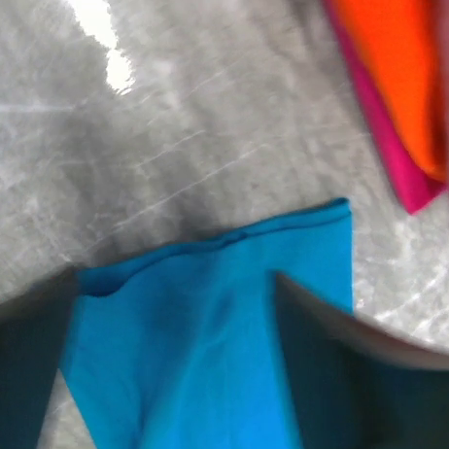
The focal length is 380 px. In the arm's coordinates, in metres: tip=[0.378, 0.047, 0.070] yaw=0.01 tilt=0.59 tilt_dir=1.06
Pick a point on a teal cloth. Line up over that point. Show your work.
Teal cloth: at (210, 365)
Where the gripper would land: (144, 226)
Gap right in the image ~ 0.039 m
Gap up in the image ~ -0.099 m
Image right, in the arm's axes = (cos(yaw), sin(yaw)) = (cos(0.01), sin(0.01)) = (1.000, 0.010)
Image up, in the arm's axes = (-sin(yaw), cos(yaw)) = (-0.010, 1.000)
Move = gap right * image right + gap up * image up = 0.039 * (1.000, 0.010) + (-0.099) * (-0.010, 1.000) = (0.040, -0.099) m
Goal = tip + move = (0.378, 0.047) + (0.040, -0.099) = (0.418, -0.052) m
Distance to move = sqrt(0.040**2 + (-0.099)**2) = 0.107 m
Lined up to begin with (within 0.02 m)? 0.107 >= 0.02, so no
